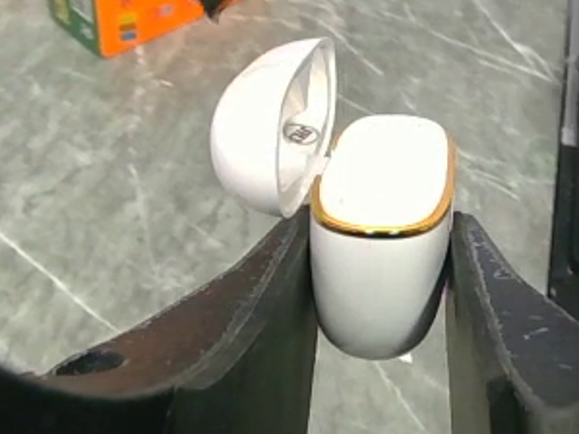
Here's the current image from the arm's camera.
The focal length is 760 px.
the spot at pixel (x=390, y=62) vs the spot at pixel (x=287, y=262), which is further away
It's the spot at pixel (x=390, y=62).
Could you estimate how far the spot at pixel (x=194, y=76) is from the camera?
Depth: 555 mm.
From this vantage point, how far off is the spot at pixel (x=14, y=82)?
542 mm from the camera.
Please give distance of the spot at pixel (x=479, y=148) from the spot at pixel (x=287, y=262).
I'd say 425 mm.
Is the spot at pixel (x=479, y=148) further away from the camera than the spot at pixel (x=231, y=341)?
Yes
